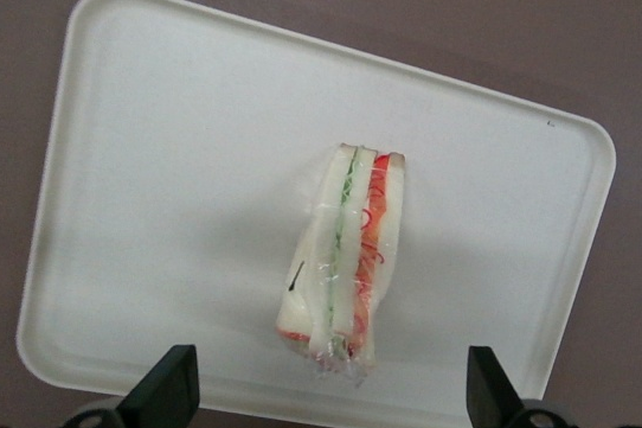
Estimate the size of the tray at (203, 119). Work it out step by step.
Actual size: about 38.1 cm
Opposite edges: (44, 177), (582, 267)
Size in the image = sqrt((582 - 44)^2 + (267 - 177)^2) = 545 px
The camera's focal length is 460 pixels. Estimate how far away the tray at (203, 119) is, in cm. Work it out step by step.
Depth = focal length * actual size / size in the image = 460 * 38.1 / 545 = 32.2 cm
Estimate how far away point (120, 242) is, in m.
0.31
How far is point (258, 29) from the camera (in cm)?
29.9
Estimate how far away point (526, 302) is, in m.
0.35
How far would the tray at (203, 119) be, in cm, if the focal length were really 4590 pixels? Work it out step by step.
Depth = focal length * actual size / size in the image = 4590 * 38.1 / 545 = 320.9 cm
